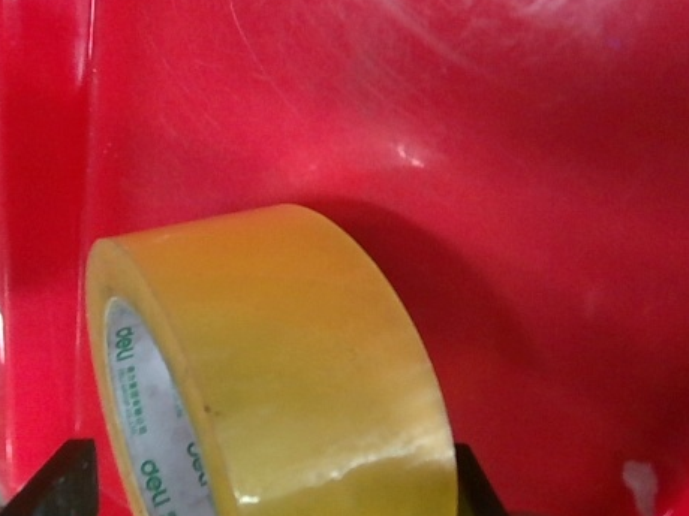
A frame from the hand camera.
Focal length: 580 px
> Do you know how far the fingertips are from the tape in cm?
6.0
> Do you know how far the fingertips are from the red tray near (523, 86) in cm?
11.9
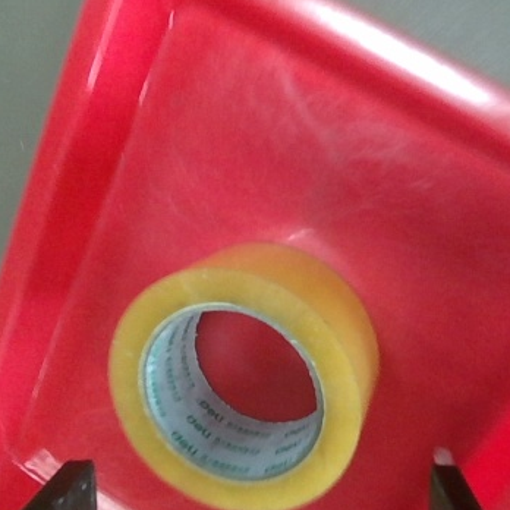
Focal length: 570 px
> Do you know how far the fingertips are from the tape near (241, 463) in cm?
10.0
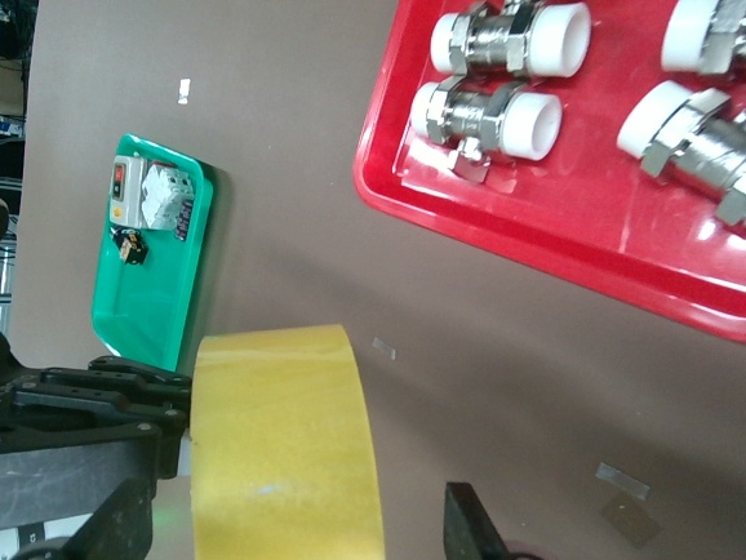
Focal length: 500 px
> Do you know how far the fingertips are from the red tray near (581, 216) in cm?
27.8
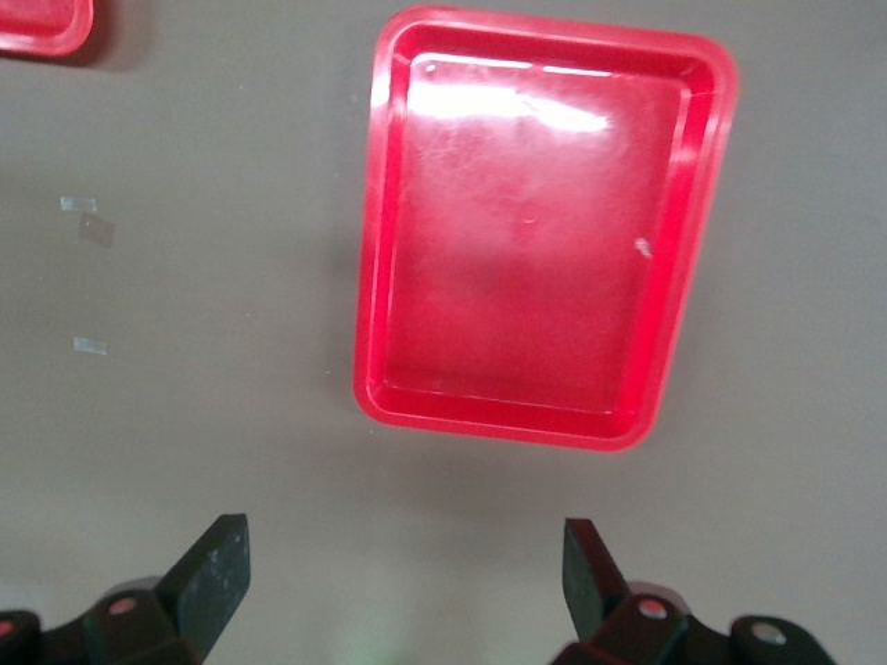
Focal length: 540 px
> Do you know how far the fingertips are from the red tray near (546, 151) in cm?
34.9
